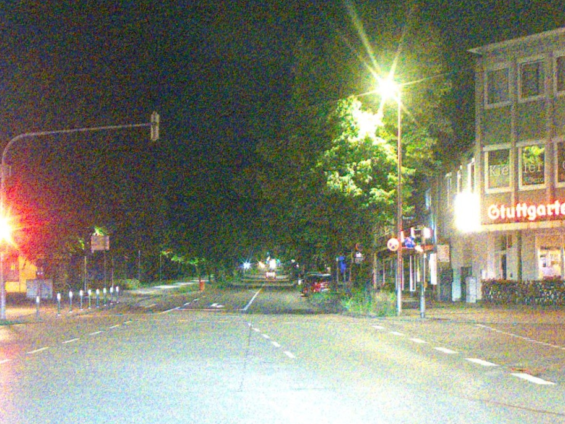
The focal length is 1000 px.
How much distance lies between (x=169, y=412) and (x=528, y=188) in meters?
30.9

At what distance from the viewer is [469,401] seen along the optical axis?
1214cm

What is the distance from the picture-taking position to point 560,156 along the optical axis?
38893 millimetres

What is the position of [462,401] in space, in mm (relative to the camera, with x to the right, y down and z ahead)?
(2202, 2205, 12181)

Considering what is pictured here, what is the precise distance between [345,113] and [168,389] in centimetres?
2598

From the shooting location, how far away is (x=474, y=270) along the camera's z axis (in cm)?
4895

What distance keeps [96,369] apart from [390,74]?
90.6 feet

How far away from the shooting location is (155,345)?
21343 mm

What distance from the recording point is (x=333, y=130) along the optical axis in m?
40.6

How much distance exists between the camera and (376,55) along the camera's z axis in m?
42.3

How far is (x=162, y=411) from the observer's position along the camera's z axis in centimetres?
1079

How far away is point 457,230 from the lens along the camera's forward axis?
48.1 metres

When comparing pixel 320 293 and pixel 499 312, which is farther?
pixel 320 293

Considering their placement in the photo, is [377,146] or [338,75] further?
[338,75]

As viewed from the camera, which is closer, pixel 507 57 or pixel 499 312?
pixel 499 312

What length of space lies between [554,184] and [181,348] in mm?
22481

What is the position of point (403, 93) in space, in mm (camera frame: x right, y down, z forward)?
(4810, -4463, 40094)

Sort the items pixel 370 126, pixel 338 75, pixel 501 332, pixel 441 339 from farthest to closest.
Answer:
1. pixel 338 75
2. pixel 370 126
3. pixel 501 332
4. pixel 441 339

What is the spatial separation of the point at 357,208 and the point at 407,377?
83.4 feet

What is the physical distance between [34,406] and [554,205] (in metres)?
30.2

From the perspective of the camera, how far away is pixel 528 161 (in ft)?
131

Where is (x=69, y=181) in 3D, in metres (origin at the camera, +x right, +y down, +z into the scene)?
(-12.18, -1.70, 56.96)

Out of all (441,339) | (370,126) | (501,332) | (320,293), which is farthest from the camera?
(320,293)
